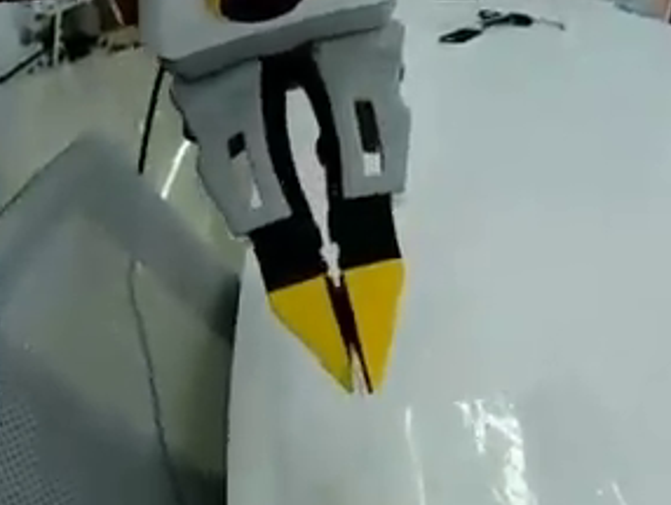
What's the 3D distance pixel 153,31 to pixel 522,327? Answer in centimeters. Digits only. 28.6
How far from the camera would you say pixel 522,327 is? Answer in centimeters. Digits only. 31.8
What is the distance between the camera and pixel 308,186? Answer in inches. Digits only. 18.7
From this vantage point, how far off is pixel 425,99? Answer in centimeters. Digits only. 62.6
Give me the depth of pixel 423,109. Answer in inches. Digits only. 23.7
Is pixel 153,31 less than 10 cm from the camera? no
